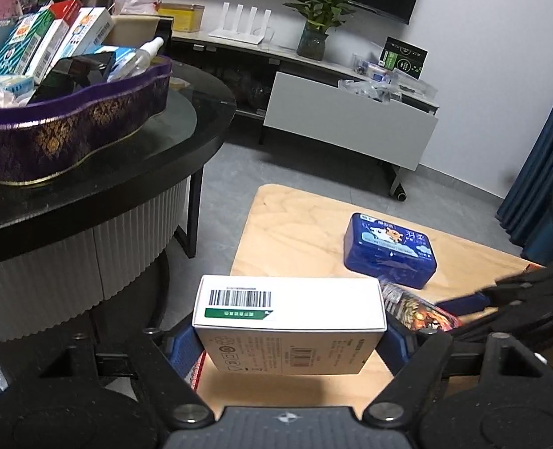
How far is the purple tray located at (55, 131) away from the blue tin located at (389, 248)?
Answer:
Estimated: 29.3 cm.
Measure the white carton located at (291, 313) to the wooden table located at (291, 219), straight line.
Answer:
~23.4 cm
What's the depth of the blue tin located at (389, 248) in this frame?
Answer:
Approximately 29.2 cm.
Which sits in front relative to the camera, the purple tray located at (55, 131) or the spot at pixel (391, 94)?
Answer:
The purple tray located at (55, 131) is in front.
